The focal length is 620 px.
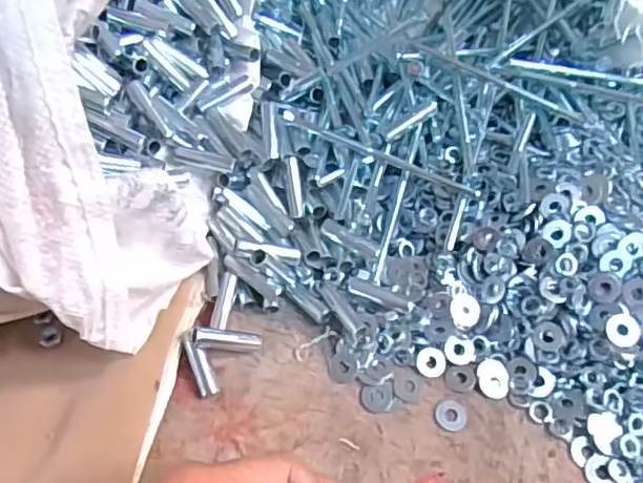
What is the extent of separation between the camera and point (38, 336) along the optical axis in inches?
15.49

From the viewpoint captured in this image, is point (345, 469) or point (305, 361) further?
point (305, 361)

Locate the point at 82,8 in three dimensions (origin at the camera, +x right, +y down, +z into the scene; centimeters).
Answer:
(-12.3, -12.0, 32.2)

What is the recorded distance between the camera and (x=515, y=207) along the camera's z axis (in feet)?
1.373

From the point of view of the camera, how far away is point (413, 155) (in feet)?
1.458

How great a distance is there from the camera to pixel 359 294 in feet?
1.367

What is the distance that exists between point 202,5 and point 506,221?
0.264 m

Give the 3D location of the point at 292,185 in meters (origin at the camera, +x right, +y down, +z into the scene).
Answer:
(-0.020, -0.039, 0.435)

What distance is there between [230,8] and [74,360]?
10.45 inches

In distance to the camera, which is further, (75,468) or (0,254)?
(75,468)

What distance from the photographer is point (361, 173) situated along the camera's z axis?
0.444 meters

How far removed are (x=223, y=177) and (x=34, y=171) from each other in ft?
0.532

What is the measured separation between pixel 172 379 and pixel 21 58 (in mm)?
200

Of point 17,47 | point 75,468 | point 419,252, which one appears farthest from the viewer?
point 419,252

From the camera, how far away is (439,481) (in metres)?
0.351

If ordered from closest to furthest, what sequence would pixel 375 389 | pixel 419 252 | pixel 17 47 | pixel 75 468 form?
pixel 17 47 < pixel 75 468 < pixel 375 389 < pixel 419 252

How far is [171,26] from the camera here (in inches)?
17.49

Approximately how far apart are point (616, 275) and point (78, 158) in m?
0.313

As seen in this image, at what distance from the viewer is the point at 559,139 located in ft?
1.473

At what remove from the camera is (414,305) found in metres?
0.415

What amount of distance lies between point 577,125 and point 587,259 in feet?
0.382

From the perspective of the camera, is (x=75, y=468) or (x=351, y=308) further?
(x=351, y=308)

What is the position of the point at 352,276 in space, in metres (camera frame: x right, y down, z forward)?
(0.021, 0.024, 0.422)
